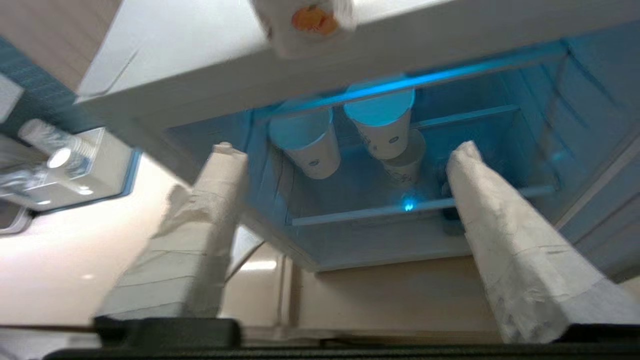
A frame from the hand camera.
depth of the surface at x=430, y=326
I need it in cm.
49.2 cm
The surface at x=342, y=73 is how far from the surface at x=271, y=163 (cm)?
22.2 cm
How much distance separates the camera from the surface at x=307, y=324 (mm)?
546 mm
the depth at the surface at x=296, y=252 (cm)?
46.8 cm
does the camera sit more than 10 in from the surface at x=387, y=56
no
